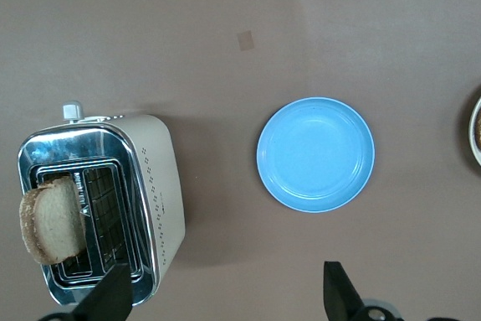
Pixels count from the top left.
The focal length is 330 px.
To move the toaster off the picture by the shortest route, should it be slid right or left? left
Between the toaster and the image centre, which has the larger pixel x-coordinate, the object or the centre? the centre
